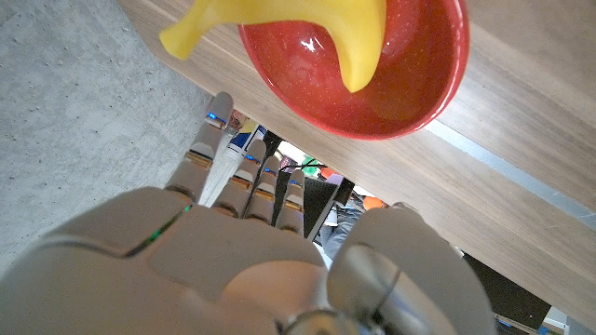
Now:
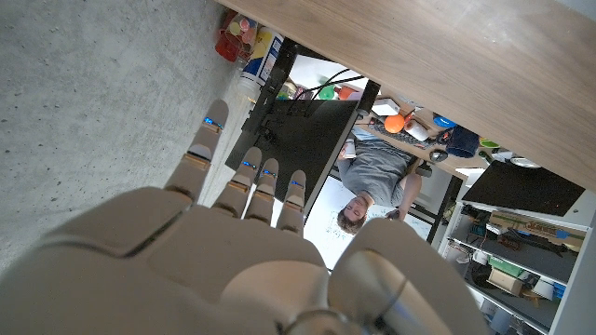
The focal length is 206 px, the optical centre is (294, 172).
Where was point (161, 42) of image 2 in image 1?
[151, 114]
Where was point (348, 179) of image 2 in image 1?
[329, 245]
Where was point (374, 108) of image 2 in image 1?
[354, 188]
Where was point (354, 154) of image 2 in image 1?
[336, 223]
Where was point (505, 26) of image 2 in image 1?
[458, 175]
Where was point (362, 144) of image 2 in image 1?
[344, 213]
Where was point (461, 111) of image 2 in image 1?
[430, 221]
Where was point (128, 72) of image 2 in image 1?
[109, 141]
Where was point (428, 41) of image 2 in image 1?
[395, 167]
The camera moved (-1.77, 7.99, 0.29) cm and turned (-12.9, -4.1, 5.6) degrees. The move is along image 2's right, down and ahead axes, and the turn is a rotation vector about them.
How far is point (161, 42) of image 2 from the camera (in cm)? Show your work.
In image 1: (151, 114)
Lens distortion: small, but non-square pixels can throw off triangulation
Depth ≈ 52.8 cm
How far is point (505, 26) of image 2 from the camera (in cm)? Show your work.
In image 1: (458, 175)
Lens distortion: small, but non-square pixels can throw off triangulation
Depth ≈ 23.6 cm
